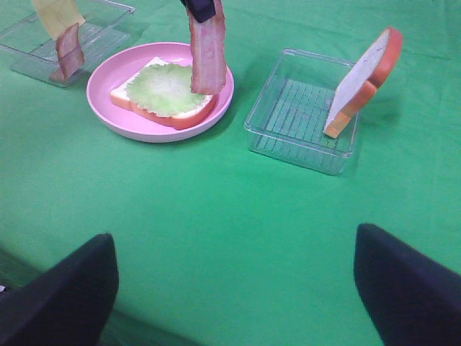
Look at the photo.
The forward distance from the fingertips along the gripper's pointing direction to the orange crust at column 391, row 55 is 0.32 m.
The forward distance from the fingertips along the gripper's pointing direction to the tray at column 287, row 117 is 0.41 m.
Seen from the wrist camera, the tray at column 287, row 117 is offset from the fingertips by 0.09 m to the right.
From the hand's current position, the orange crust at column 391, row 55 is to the right.
